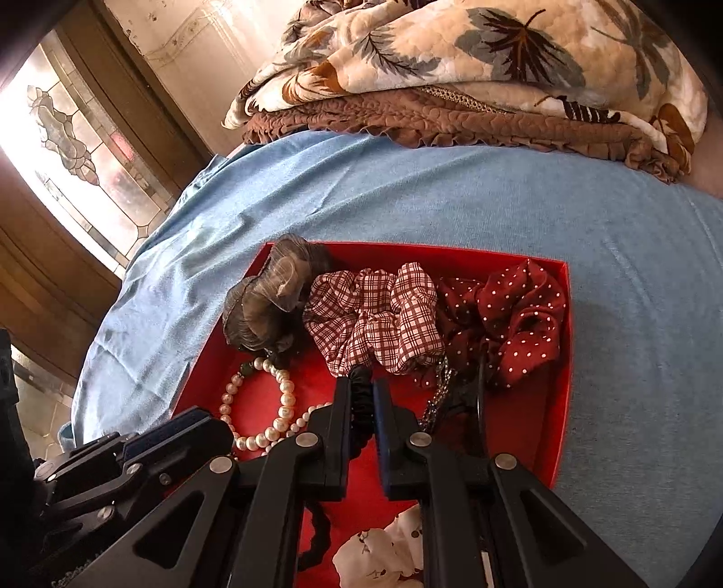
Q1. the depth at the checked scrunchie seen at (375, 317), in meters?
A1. About 0.150 m

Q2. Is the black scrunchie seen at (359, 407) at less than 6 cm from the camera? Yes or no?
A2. No

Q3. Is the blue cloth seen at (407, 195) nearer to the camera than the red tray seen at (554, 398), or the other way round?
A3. The red tray

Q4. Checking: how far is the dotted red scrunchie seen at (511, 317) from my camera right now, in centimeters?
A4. About 13.1 cm

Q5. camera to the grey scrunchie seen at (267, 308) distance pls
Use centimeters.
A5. About 15.5 cm

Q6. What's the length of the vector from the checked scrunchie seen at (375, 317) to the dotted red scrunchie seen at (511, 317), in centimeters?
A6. About 7.4 cm

